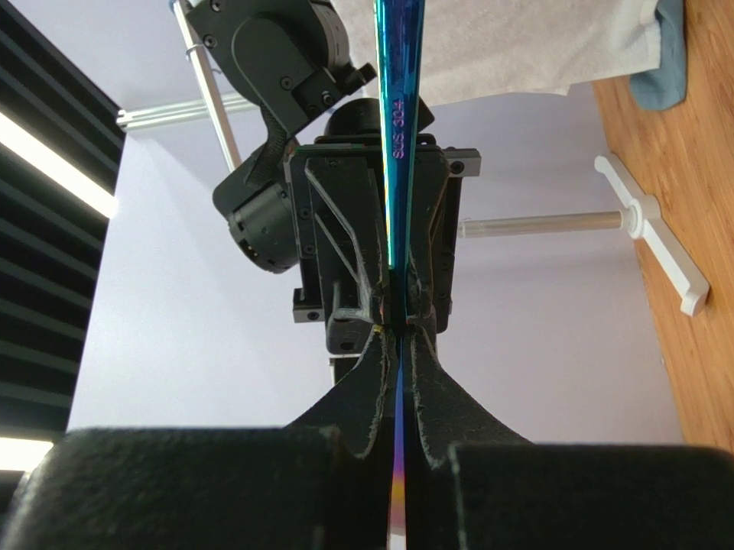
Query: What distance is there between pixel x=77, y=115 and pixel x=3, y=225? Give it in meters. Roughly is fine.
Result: 0.86m
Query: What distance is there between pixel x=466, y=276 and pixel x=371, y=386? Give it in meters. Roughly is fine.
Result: 0.71m
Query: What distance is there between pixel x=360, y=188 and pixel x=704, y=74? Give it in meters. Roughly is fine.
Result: 0.48m
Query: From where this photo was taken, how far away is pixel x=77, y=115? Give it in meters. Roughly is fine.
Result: 3.19m
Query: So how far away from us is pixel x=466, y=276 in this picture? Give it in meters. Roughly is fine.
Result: 0.79m
